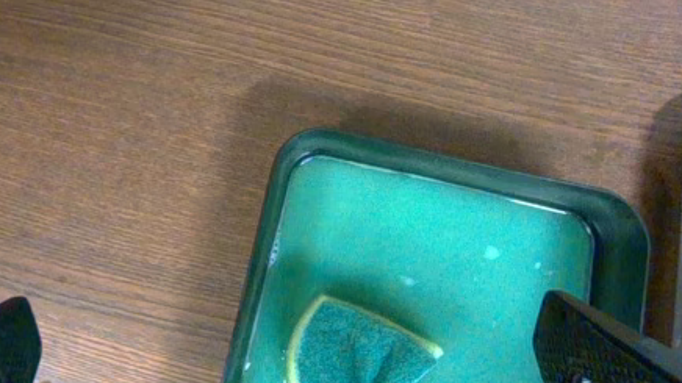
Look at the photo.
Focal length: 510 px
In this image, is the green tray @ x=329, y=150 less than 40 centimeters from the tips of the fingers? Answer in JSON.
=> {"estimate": true}
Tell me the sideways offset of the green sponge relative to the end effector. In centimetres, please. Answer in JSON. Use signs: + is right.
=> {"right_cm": 3.4}
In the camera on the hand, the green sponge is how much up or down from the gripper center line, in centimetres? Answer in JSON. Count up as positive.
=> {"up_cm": -13.0}
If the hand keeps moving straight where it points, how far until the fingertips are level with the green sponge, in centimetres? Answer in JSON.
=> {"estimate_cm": 10.5}
